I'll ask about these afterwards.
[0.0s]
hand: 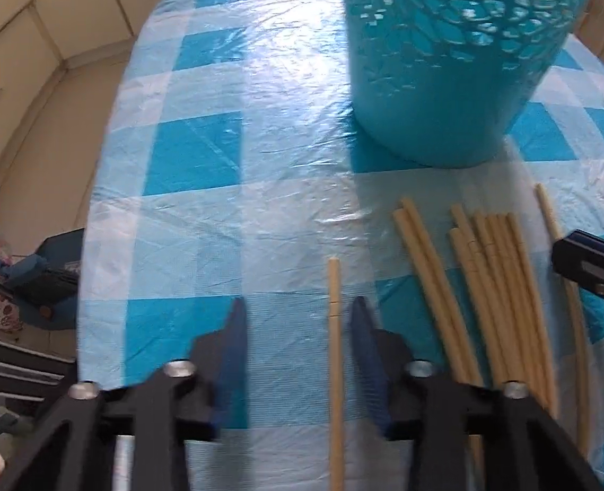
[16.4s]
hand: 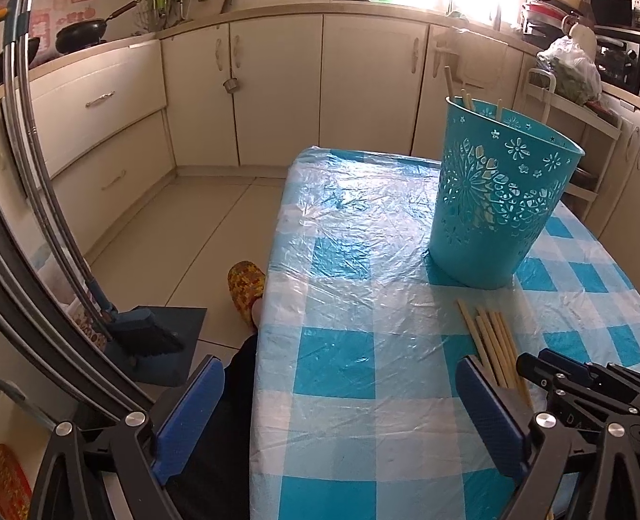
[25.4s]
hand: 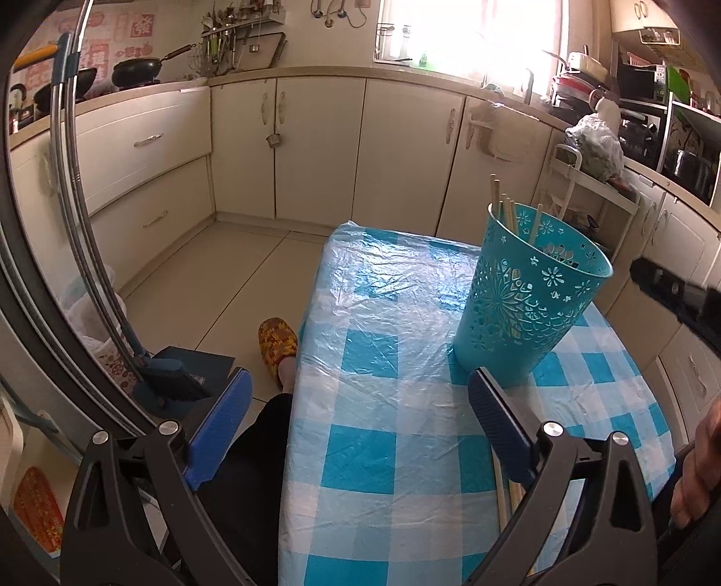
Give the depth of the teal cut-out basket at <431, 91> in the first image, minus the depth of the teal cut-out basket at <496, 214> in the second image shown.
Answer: -8.0 centimetres.
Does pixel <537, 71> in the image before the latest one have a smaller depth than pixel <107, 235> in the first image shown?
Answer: No.
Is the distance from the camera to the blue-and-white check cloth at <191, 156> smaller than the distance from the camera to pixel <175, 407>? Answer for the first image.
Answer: No.
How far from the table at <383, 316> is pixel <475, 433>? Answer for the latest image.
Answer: 16.6 centimetres.
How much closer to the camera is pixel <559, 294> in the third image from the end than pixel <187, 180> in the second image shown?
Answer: 119.9 centimetres.
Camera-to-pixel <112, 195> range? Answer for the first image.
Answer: 15.9 centimetres.
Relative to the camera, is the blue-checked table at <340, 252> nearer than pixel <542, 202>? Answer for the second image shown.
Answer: No.
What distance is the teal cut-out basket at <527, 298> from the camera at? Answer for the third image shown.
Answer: 18.2 centimetres.
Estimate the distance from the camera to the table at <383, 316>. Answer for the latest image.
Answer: 32.1 centimetres.
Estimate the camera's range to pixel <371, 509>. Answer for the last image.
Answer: 15.6 centimetres.
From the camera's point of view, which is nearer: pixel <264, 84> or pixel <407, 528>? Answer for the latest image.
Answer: Pixel <407, 528>.
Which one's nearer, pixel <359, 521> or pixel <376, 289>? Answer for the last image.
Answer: Pixel <359, 521>.
